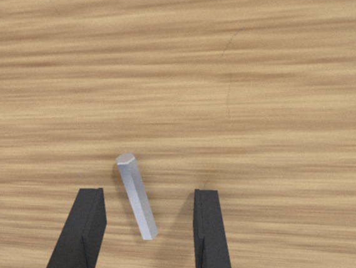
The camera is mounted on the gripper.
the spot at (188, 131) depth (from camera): 0.120m.
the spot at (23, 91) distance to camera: 0.122m.
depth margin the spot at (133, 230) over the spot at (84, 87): 0.038m.
